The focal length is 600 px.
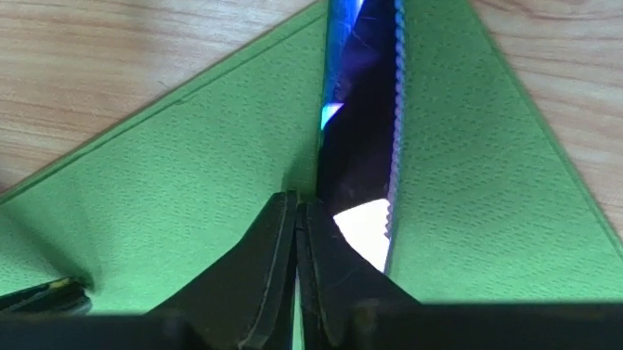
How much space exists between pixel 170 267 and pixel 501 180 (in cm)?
10.4

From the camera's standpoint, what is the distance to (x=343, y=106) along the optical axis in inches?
4.98

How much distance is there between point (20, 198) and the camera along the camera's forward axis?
178mm

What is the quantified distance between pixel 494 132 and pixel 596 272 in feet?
0.17

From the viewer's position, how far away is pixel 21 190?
0.18 m

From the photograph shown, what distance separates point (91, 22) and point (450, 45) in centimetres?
7.7

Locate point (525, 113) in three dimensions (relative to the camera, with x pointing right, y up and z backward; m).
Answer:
(0.044, 0.013, -0.123)

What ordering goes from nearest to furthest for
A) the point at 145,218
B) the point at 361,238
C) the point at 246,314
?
the point at 246,314 < the point at 361,238 < the point at 145,218

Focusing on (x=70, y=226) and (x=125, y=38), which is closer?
(x=125, y=38)

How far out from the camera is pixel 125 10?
4.91 inches

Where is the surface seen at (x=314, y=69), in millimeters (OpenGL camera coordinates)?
(1, 22, -125)

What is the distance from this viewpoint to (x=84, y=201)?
0.17 meters

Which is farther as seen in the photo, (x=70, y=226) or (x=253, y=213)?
(x=70, y=226)

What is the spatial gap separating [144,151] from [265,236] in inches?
2.17

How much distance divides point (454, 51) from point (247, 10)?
4.2 centimetres

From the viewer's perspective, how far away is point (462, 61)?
0.12 meters

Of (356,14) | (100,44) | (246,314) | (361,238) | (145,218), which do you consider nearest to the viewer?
(246,314)

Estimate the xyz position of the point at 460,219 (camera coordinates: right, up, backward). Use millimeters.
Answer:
(36, -11, -148)

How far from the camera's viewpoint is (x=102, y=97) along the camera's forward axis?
14.4cm

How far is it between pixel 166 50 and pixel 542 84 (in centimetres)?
7.9

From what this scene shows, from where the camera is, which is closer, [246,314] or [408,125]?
[246,314]

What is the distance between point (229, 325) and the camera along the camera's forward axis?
0.07 metres

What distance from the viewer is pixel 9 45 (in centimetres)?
13.8
